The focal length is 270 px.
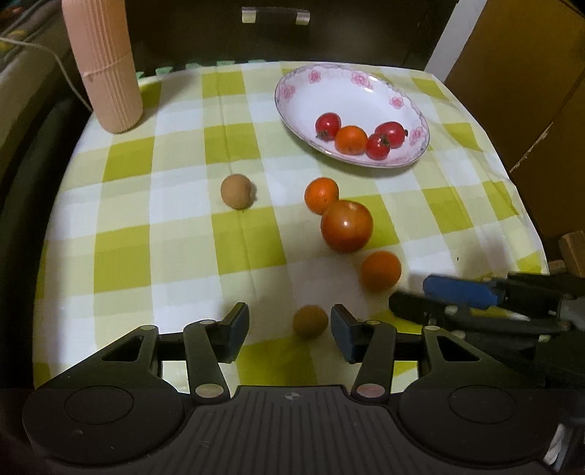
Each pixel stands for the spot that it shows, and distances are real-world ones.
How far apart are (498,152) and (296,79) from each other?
2.432 feet

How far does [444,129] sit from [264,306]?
354 millimetres

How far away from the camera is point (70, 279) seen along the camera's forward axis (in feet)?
0.59

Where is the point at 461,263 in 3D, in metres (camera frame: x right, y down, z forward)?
(0.179, 0.017, 0.248)

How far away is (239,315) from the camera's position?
5.06 inches

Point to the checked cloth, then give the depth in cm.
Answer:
[124,255], 19.9 cm

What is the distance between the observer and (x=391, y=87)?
30.2cm

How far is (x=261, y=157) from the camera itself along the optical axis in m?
0.26

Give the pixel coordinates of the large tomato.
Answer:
(347,226)

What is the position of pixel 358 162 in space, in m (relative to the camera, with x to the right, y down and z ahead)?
(0.061, -0.078, 0.236)

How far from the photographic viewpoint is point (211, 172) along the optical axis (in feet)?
0.81

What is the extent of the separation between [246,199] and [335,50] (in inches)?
11.93

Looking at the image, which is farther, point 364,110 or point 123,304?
point 364,110

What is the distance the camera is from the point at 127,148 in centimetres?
24.3

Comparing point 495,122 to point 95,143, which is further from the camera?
point 495,122

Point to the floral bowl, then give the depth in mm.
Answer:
(412, 110), 290 mm

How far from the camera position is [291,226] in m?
0.24

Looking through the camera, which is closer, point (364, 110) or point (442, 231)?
point (442, 231)

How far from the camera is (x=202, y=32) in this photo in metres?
0.27

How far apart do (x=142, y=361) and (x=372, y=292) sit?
19.2 cm
